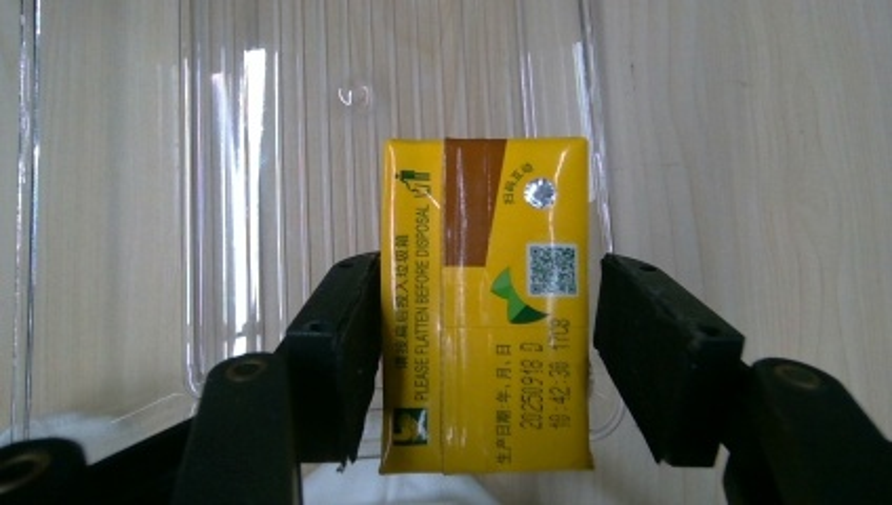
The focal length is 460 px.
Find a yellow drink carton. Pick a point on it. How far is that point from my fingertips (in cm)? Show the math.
Where the fingertips would meet: pixel (481, 279), depth: about 11.2 cm
Yellow drink carton: pixel (484, 316), depth: about 8.4 cm
Forward = object depth - fingertip depth = 8.4 - 11.2 = -2.8 cm
Right of the fingertips: about -0.2 cm
Down from the fingertips: about 0.5 cm
Total distance = sqrt(forward^2 + right^2 + down^2) = sqrt((-2.8)^2 + (-0.2)^2 + 0.5^2) = 2.9 cm
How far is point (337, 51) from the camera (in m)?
0.21
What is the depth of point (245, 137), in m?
0.20
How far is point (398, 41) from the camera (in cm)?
20.7
